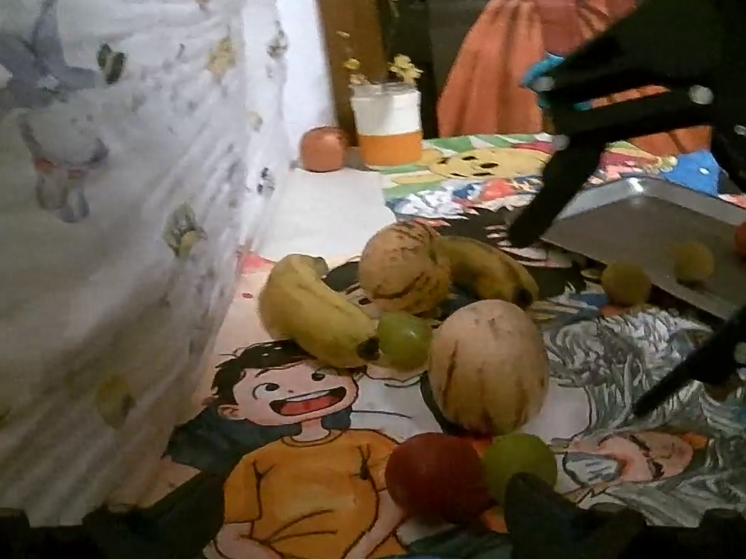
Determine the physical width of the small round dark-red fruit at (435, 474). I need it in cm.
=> About 3.1 cm.
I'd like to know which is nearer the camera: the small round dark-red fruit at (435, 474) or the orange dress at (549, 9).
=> Looks like the small round dark-red fruit.
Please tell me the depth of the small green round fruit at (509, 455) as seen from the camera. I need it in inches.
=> 6.6 in from the camera.
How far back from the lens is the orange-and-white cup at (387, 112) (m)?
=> 0.571 m from the camera.
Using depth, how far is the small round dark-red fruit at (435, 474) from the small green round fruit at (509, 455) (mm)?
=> roughly 27 mm
